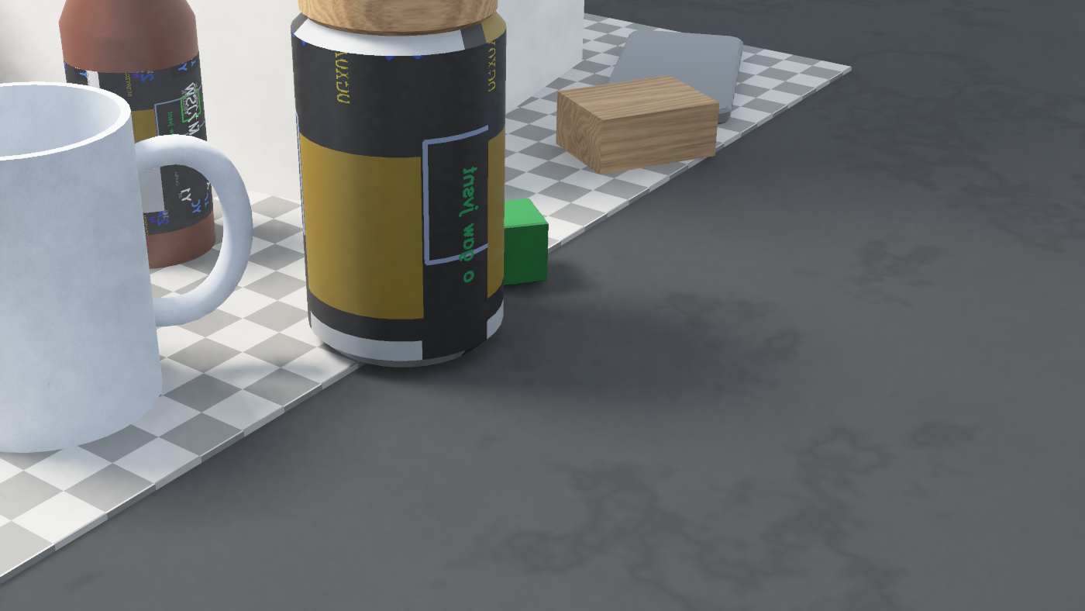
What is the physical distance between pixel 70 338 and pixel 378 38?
134 millimetres

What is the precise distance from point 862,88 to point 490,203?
0.39m

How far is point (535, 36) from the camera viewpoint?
0.76 m

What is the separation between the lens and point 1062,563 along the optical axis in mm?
407

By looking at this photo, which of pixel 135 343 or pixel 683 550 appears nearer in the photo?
pixel 683 550

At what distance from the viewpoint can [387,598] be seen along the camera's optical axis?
385mm

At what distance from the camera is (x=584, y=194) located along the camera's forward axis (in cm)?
64.3

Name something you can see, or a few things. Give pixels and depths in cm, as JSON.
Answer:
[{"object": "mug", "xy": [90, 264], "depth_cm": 42.5}]

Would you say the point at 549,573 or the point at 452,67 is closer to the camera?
the point at 549,573

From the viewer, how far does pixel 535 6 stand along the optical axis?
747 millimetres

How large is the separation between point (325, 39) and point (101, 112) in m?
0.08

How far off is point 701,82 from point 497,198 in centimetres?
31.4

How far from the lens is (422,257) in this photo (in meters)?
0.47

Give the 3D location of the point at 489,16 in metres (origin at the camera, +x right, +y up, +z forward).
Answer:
(-0.018, 0.096, 0.459)

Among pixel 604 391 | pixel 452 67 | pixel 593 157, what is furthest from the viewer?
pixel 593 157

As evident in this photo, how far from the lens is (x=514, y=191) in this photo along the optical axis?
0.65 meters

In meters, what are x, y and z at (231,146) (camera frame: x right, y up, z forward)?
(-0.142, 0.072, 0.632)

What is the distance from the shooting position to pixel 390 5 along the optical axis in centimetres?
43.3
